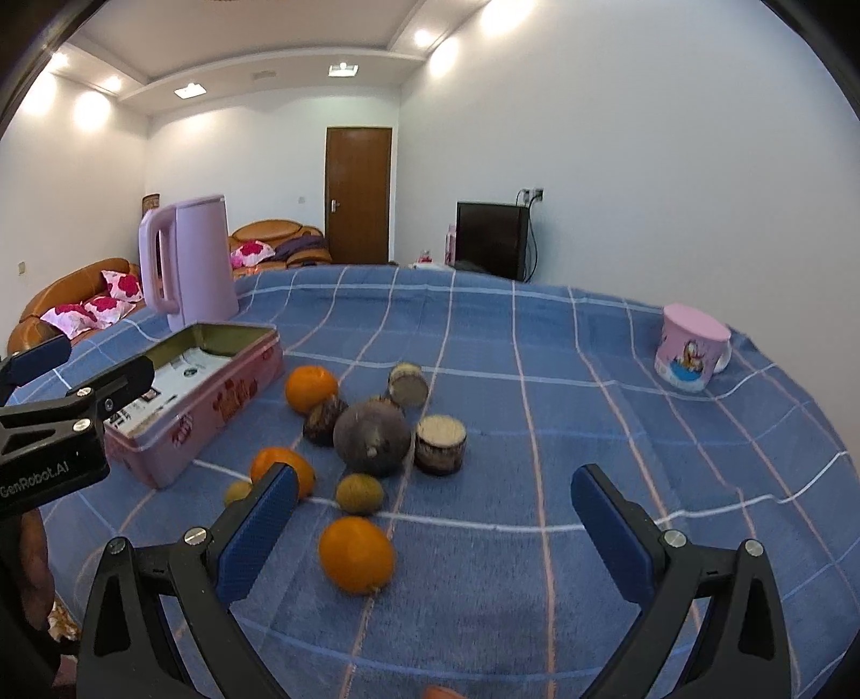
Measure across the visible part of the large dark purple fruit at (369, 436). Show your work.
True size: about 4.7 cm
Edge pixels: (335, 428), (409, 447)
Size in pixels = sqrt((409 - 335)^2 + (447 - 428)^2) = 76 px
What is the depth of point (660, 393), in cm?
31.1
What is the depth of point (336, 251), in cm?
404.3
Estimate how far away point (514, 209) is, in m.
1.509
